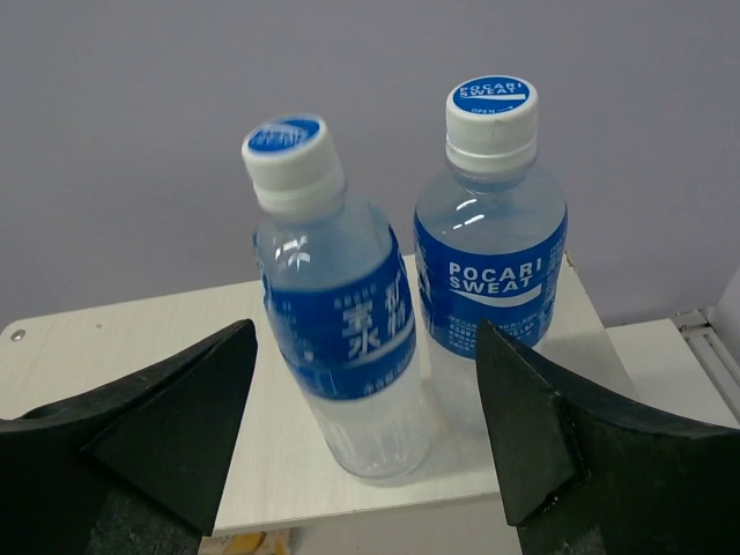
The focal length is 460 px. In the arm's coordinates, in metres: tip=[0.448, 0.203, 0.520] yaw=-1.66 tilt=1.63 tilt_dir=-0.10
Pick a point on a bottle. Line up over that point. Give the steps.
Bottle: pixel (341, 348)
Spot straight below the gripper: (418, 491)
Gap right in the image ≈ -0.012 m
Gap up in the image ≈ 0.006 m
Image right, in the arm's axes = (cos(yaw), sin(yaw)) = (cos(-1.66), sin(-1.66)) = (-0.089, -0.996)
Image up, in the arm's axes = (-sin(yaw), cos(yaw)) = (0.996, -0.089)
Move = gap right * image right + gap up * image up = -0.012 * (-0.089, -0.996) + 0.006 * (0.996, -0.089) = (0.007, 0.011) m
Target = tip + move = (0.448, 0.203) + (0.007, 0.011) = (0.455, 0.214) m
Distance to move = sqrt(0.007^2 + 0.011^2) = 0.013 m
Lined up to begin with (within 0.02 m)? 0.013 < 0.02, so yes
